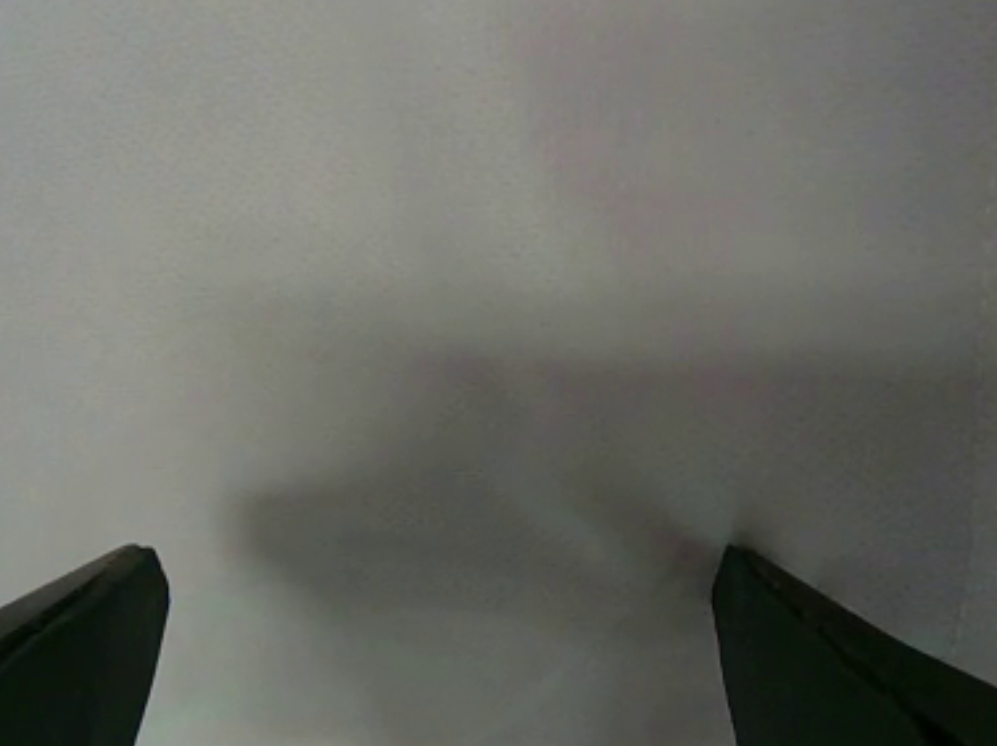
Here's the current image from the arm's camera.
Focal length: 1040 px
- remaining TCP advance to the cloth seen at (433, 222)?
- 29 millimetres
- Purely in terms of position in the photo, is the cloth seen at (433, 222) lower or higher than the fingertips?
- higher
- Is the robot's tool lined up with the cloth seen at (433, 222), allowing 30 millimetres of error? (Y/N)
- N
